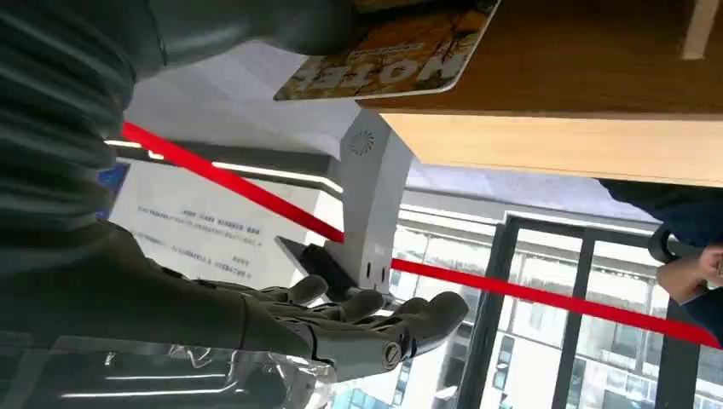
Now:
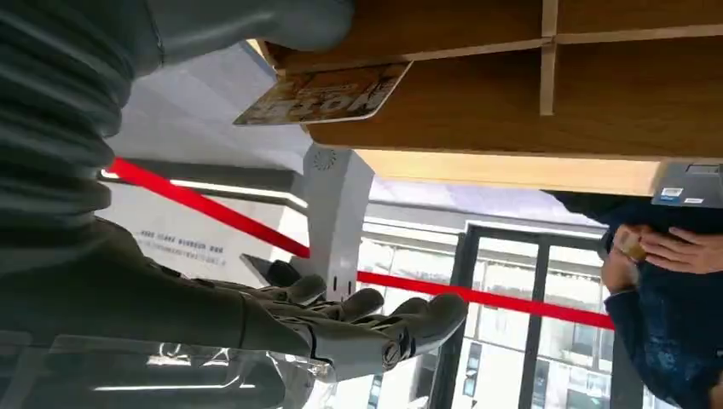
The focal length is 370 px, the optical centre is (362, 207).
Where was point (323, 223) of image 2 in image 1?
[358, 209]
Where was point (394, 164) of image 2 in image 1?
[437, 146]
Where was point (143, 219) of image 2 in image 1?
[185, 199]
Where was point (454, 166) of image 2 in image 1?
[504, 152]
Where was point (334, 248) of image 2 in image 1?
[369, 234]
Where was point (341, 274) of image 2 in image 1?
[375, 261]
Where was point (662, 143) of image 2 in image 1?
out of view
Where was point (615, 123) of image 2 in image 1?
out of view
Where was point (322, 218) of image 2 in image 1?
[358, 204]
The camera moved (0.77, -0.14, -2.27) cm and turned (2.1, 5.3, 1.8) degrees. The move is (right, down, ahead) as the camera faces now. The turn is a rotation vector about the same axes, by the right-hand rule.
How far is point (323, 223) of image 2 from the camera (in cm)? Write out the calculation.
Same point in image 1: (358, 209)
Lens distortion: small
With the camera's turn undone = (358, 209) rotated by (-2.1, -5.3, -1.8) degrees = (324, 223)
Disparity in x = 324 - 323 = 1 px, too small to triangulate
Estimated depth ≈ 122.8 cm
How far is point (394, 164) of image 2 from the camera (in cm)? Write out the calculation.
Same point in image 1: (437, 146)
Lens distortion: small
With the camera's turn undone = (437, 146) rotated by (-2.1, -5.3, -1.8) degrees = (400, 159)
Disparity in x = 400 - 394 = 6 px, too small to triangulate
Estimated depth ≈ 55.6 cm
